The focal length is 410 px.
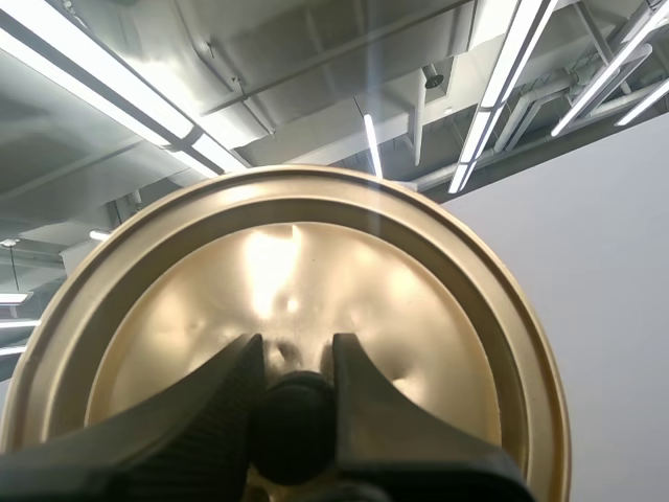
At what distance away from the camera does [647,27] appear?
238.9cm

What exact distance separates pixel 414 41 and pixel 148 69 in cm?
141.4

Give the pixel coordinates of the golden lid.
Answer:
(314,283)

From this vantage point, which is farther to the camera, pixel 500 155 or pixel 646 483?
pixel 500 155

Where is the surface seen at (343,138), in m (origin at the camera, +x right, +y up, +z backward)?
(0.013, 0.893, -3.257)

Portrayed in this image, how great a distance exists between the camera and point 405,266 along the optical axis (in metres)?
0.149

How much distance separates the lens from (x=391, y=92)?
9.203 ft

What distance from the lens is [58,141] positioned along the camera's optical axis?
226.0 cm

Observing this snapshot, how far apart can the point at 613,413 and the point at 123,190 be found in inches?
118.35

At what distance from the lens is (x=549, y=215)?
2.786ft

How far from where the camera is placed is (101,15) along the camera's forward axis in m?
1.710

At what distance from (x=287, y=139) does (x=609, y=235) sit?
8.560 feet

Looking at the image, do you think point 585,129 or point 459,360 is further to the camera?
point 585,129

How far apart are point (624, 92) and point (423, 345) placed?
4515mm

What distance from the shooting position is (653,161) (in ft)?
2.664

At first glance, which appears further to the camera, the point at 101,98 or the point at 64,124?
the point at 64,124

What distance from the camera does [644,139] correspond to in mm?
829

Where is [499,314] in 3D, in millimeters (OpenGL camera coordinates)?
(53, -21, -136)
